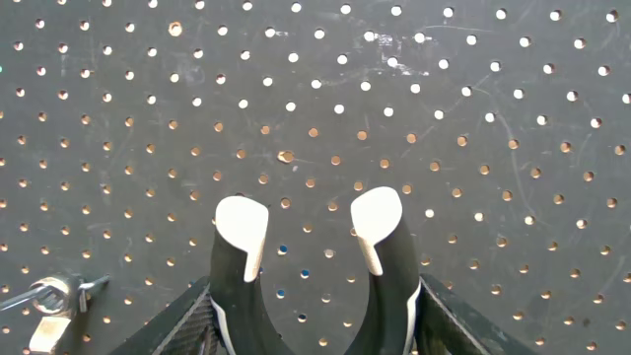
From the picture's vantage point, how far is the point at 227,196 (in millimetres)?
180

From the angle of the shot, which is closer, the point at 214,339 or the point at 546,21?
the point at 214,339

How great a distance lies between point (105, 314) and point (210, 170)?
11.0cm

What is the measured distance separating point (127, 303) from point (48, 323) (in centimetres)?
3.7

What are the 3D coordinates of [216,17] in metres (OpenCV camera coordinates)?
(-0.050, -0.088, 0.174)

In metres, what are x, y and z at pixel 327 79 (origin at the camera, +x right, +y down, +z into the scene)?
(0.010, -0.053, 0.172)

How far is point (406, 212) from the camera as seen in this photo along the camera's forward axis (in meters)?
0.174

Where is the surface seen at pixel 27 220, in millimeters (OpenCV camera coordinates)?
(-168, 25, 189)

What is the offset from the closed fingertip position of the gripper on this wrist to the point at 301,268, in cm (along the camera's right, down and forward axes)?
(-0.4, 1.5, 8.4)

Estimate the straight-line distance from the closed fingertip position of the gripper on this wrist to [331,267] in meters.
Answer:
0.085

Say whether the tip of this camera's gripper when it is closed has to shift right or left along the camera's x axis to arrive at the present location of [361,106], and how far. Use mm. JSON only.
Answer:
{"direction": "right", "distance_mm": 28}

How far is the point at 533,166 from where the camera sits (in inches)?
6.57

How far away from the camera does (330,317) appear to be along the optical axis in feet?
0.594

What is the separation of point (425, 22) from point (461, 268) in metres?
0.133

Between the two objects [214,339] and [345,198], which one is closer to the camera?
[214,339]

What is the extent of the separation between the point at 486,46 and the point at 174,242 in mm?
201

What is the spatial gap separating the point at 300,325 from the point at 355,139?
11.0cm

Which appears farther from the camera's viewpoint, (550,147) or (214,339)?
(550,147)

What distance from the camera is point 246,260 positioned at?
3.06 inches

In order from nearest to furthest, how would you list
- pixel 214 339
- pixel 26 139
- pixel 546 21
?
pixel 214 339 → pixel 546 21 → pixel 26 139

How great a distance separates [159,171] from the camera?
0.182 m

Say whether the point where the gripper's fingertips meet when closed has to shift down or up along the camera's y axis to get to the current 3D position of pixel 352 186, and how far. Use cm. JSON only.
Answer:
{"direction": "up", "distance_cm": 3.1}

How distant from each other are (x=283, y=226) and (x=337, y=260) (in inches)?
1.41

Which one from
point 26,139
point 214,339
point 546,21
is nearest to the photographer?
point 214,339

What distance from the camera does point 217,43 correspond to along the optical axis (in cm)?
17.5

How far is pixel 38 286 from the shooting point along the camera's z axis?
0.183 meters

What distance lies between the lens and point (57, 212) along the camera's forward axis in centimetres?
18.8
